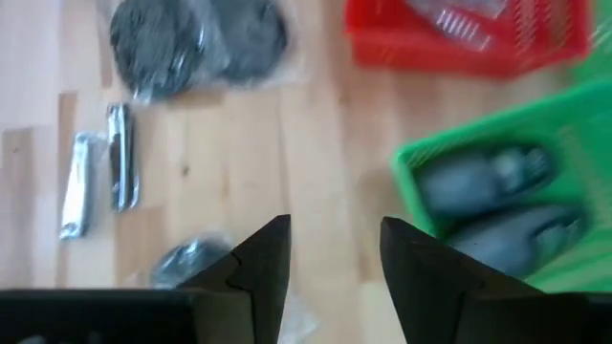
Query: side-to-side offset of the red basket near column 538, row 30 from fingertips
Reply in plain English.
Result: The left/right displacement of the red basket near column 538, row 30 relative to the tool tip is 15.7 cm right.
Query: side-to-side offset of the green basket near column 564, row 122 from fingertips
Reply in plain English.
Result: The left/right displacement of the green basket near column 564, row 122 relative to the tool tip is 17.1 cm right.
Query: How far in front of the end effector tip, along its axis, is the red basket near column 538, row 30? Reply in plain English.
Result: The gripper's remaining advance to be level with the red basket near column 538, row 30 is 15.0 cm.
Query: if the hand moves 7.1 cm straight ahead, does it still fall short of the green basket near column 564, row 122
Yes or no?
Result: yes
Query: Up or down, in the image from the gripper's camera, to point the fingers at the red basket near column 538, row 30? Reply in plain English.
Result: In the gripper's camera frame, the direction toward the red basket near column 538, row 30 is up.
